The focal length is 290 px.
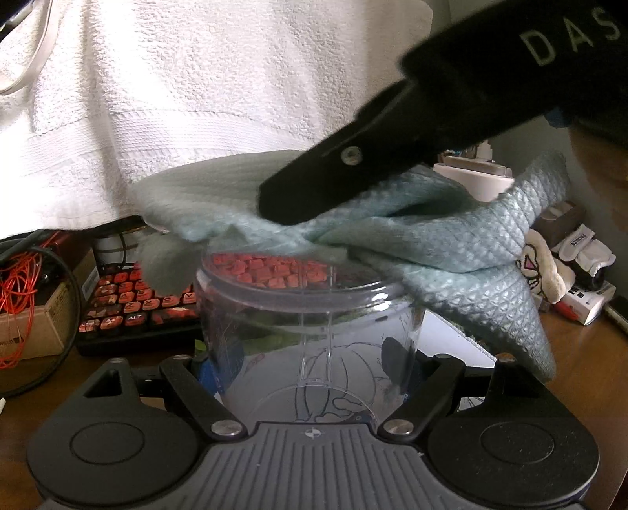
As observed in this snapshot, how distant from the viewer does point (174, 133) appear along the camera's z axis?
24.0 cm

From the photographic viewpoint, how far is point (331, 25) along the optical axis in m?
0.264

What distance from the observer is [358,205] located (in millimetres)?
73

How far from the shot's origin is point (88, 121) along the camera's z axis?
207 mm

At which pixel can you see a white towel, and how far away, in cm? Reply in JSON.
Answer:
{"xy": [196, 98], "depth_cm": 24.0}

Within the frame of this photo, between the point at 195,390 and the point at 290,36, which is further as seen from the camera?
the point at 290,36

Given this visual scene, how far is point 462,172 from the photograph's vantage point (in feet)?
0.767

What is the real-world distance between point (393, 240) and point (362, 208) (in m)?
0.012

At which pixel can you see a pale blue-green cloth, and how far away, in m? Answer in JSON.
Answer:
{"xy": [451, 243], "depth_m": 0.064}

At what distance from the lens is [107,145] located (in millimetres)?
230

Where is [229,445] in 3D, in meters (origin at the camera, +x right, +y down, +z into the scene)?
(-0.018, 0.037, 0.053)

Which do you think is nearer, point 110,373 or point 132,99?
point 110,373

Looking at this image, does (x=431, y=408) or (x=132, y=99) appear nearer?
(x=431, y=408)

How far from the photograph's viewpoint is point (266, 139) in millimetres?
312

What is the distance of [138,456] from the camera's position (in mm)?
44

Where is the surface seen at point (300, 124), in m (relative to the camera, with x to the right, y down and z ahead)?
(-0.016, -0.183, 0.327)

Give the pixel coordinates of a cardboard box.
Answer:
(41, 332)

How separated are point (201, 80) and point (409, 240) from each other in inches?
11.30

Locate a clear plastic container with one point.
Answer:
(306, 314)

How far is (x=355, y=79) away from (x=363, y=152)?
1.107 ft

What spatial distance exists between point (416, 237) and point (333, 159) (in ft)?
0.088
